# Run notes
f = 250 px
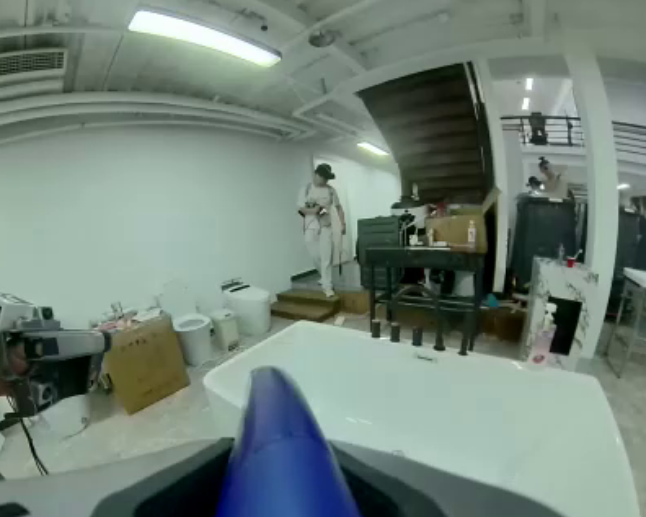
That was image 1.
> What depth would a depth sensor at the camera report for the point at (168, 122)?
2.24 metres
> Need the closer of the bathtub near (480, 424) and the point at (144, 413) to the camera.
the bathtub near (480, 424)
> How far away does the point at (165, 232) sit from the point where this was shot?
2.27 metres
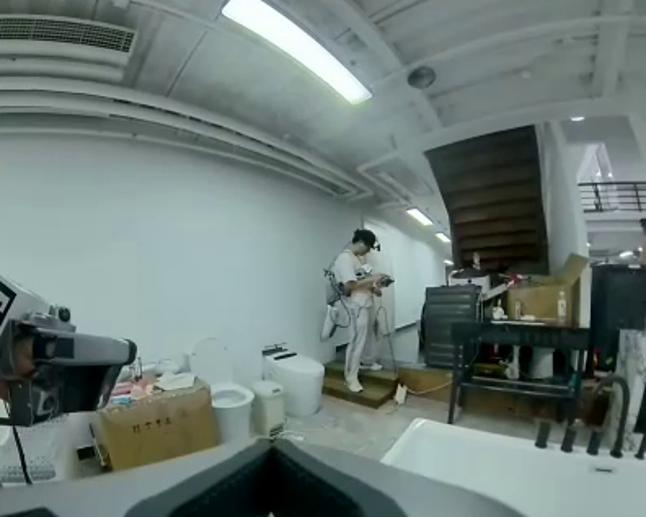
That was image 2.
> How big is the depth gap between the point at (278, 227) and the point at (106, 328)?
1.46 metres
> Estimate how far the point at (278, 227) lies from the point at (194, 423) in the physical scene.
2.13 metres
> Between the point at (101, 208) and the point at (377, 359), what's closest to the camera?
the point at (101, 208)
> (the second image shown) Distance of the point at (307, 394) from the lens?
1.90 metres
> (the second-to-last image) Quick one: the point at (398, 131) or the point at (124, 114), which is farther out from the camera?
the point at (398, 131)
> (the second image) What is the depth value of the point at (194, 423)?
0.92 metres
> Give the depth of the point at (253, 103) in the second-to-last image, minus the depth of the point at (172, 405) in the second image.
1.87 metres
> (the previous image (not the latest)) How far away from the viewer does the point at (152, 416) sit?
1.21 metres
